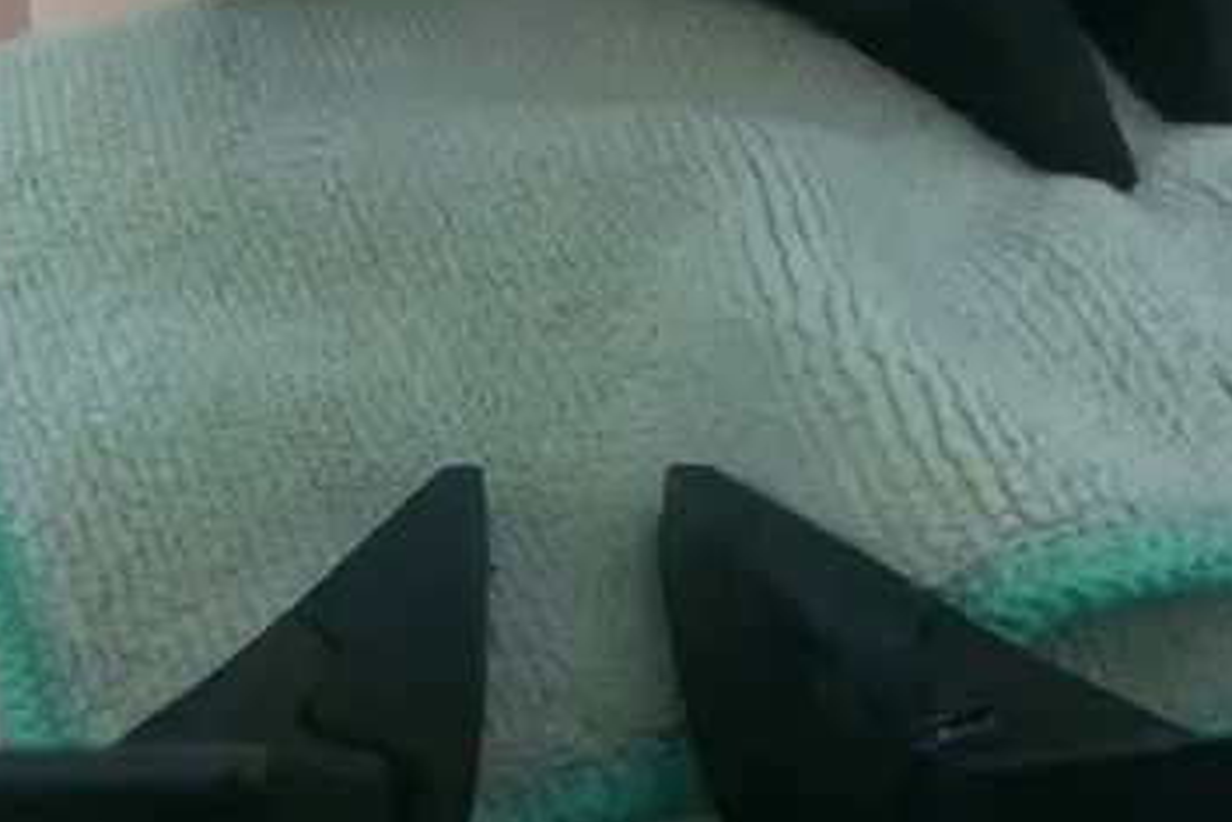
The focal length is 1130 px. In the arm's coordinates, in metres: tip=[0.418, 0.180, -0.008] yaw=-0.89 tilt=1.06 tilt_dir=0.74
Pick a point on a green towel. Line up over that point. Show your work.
Green towel: at (418, 211)
Going straight down, the gripper lands at: (576, 535)
Offset right in the image ≈ -0.018 m
Offset up in the image ≈ 0.048 m
Image right, in the arm's axes = (cos(yaw), sin(yaw)) = (cos(-0.89), sin(-0.89)) = (0.629, -0.777)
Image up, in the arm's axes = (-sin(yaw), cos(yaw)) = (0.777, 0.629)
Move = offset right × image right + offset up × image up = -0.018 × (0.629, -0.777) + 0.048 × (0.777, 0.629) = (0.026, 0.044) m
Goal = tip + move = (0.418, 0.180) + (0.026, 0.044) = (0.444, 0.224) m
Length of the move = √(0.026² + 0.044²) = 0.051 m
Lined up before the move (within 0.02 m)? 0.051 ≥ 0.02, so no
